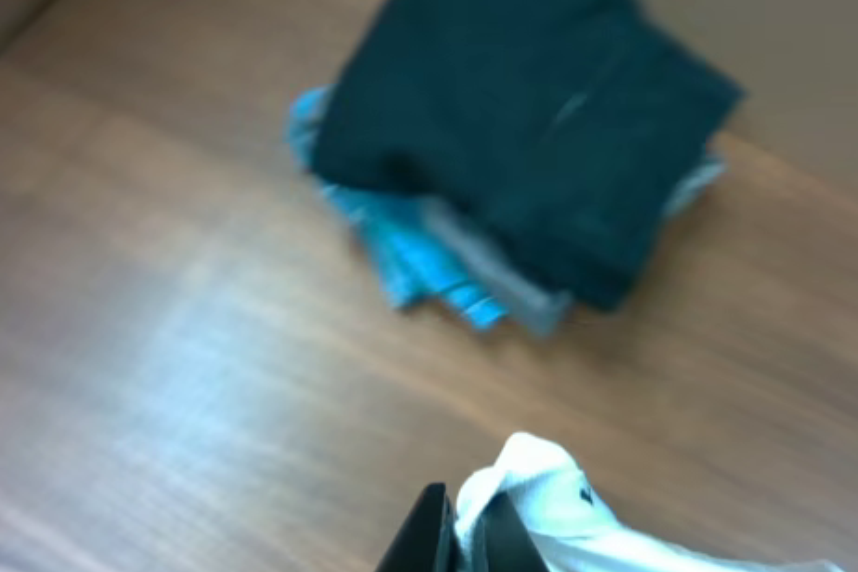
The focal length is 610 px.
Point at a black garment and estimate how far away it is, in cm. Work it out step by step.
Location: (524, 104)
Opposite edges: (374, 27), (681, 176)
Size in the image = √((681 − 374)² + (176 − 27)²) = 341 px
Real size ≈ 24.1 cm
Distance = focal length × real size ÷ size in the image = 610 × 24.1 ÷ 341 = 43.1 cm
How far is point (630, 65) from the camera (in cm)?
44.0
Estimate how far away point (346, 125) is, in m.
0.401
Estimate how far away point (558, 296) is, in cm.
41.4
